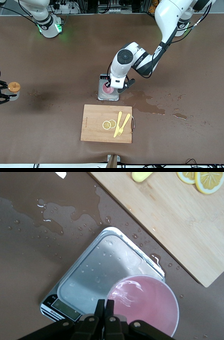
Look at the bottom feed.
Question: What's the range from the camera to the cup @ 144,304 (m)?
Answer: 0.196

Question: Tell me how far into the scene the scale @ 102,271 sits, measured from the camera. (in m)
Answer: 0.241

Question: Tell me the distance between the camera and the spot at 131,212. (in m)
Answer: 0.247

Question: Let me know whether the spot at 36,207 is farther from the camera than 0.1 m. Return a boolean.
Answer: true

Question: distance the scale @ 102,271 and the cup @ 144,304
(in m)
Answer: 0.084

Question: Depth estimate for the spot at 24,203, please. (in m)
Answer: 0.240

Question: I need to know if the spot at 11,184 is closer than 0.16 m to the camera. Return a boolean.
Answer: false

